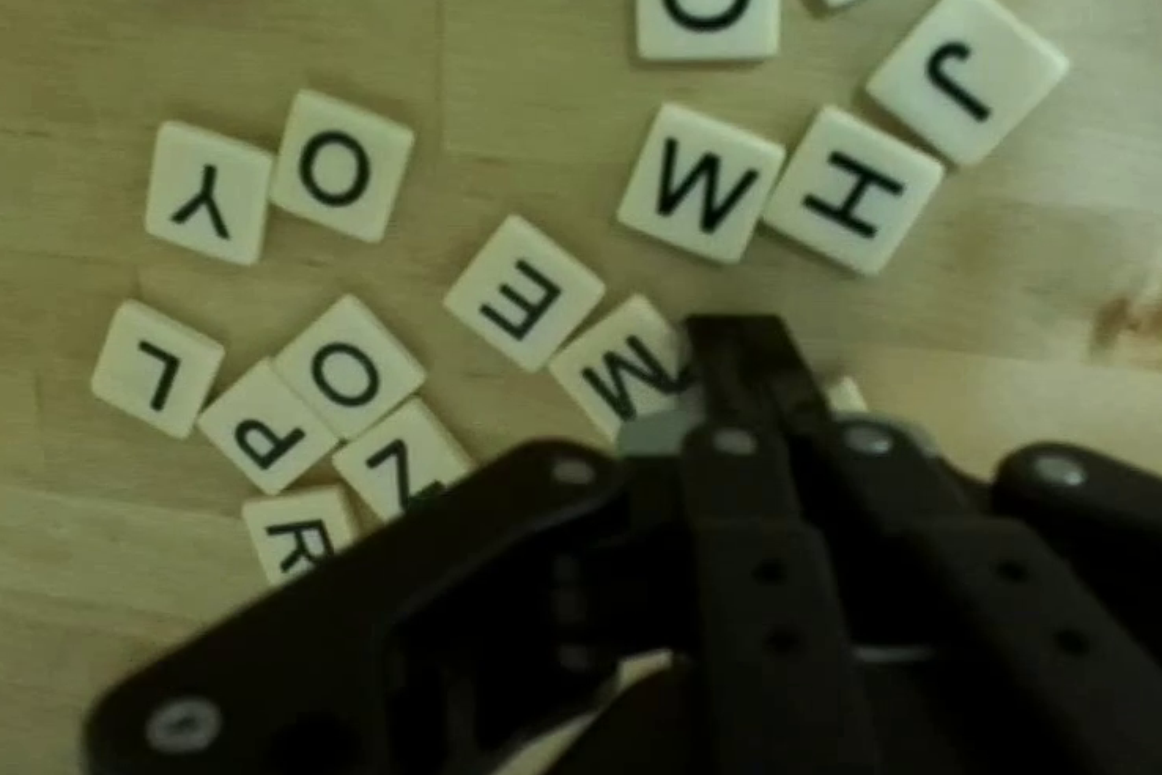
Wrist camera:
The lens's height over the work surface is 16.3 cm.
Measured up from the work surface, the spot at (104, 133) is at 0.0 cm.
